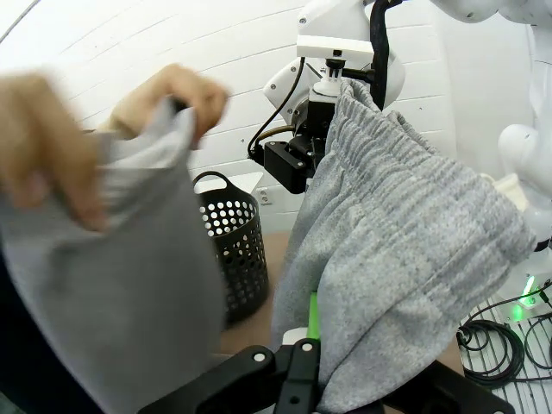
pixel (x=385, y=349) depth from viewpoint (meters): 0.07
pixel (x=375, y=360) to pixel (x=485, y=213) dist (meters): 0.05
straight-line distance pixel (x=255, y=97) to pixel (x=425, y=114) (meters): 0.92
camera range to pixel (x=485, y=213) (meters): 0.07
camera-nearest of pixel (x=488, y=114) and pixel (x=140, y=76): pixel (x=488, y=114)
